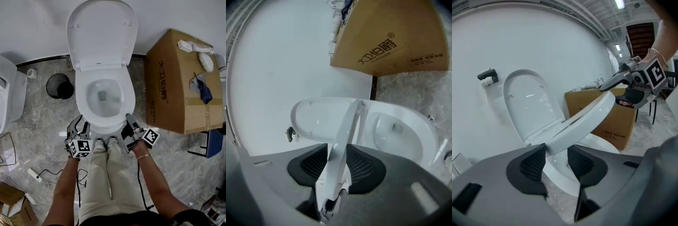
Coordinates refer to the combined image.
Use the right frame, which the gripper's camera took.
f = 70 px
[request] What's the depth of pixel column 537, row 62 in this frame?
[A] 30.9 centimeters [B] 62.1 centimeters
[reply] [B] 62.1 centimeters
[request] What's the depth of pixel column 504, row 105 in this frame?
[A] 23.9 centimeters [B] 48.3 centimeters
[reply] [B] 48.3 centimeters
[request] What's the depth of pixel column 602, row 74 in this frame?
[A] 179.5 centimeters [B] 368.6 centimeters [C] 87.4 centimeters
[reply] [A] 179.5 centimeters
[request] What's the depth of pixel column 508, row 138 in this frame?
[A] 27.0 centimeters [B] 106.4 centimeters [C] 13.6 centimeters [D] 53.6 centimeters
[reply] [D] 53.6 centimeters
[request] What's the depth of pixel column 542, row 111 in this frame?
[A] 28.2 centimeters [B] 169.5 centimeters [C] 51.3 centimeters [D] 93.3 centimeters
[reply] [C] 51.3 centimeters
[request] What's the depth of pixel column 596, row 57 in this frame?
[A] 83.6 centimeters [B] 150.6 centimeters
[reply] [B] 150.6 centimeters
